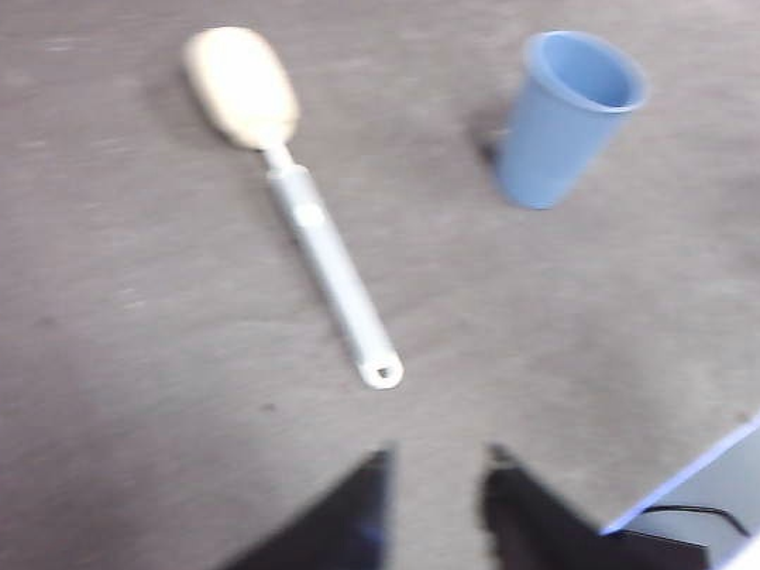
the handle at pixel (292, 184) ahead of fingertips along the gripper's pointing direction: 310 millimeters
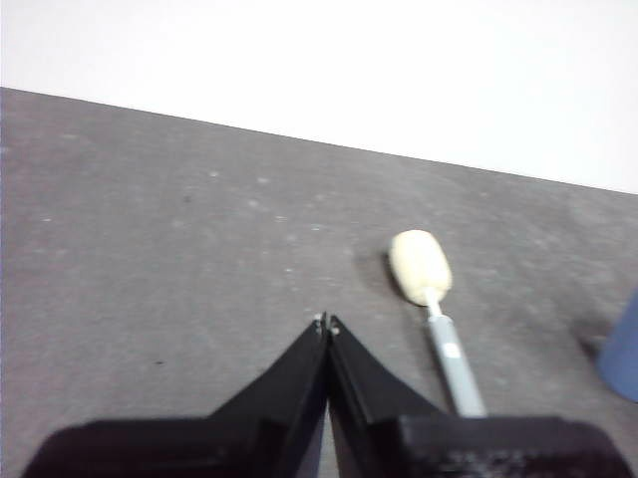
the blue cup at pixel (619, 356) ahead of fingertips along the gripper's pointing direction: 242 millimeters
